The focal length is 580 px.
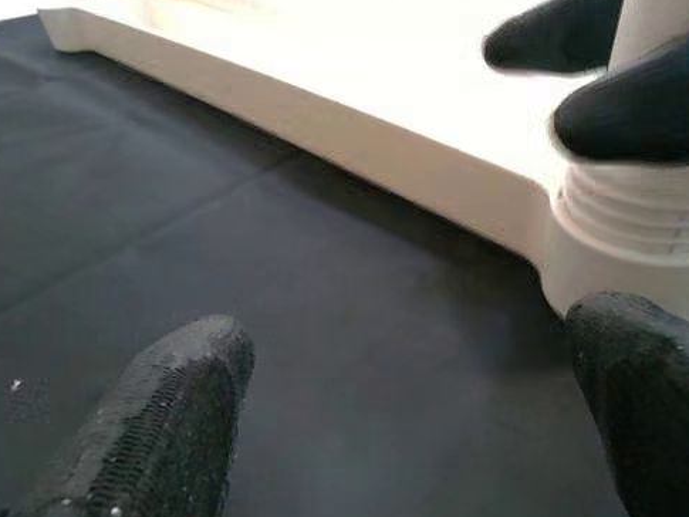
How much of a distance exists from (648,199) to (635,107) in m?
0.03

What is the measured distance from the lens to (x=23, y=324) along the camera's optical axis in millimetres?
204

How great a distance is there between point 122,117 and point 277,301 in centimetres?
19.6

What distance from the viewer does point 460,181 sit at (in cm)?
19.7

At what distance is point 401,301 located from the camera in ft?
0.64

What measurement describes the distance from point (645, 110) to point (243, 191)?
0.19m

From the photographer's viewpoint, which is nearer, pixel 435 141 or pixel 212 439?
pixel 212 439

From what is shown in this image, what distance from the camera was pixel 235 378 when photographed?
8.9 cm

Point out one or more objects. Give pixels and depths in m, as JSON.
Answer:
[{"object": "corner socket", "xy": [647, 243], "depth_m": 0.136}]

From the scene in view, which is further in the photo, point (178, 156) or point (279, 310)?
point (178, 156)

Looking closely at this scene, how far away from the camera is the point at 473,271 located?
0.20m

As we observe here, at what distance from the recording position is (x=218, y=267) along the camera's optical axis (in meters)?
0.22

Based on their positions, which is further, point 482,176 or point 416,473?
point 482,176

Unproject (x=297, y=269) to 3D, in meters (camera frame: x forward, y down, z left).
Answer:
(0.214, 0.004, 0.017)

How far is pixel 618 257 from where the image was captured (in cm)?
13.9

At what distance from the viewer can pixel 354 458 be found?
144 millimetres

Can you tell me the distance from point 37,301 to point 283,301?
9.1 centimetres

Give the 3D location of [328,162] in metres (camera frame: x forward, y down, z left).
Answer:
(0.271, -0.045, 0.007)
